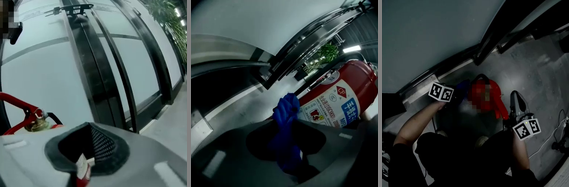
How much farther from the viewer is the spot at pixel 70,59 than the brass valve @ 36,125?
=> 28.5 centimetres
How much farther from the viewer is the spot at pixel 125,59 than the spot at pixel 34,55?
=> 18.4 centimetres
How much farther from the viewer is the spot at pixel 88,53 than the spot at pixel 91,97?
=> 8.8 centimetres
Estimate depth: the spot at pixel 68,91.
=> 39.4 centimetres
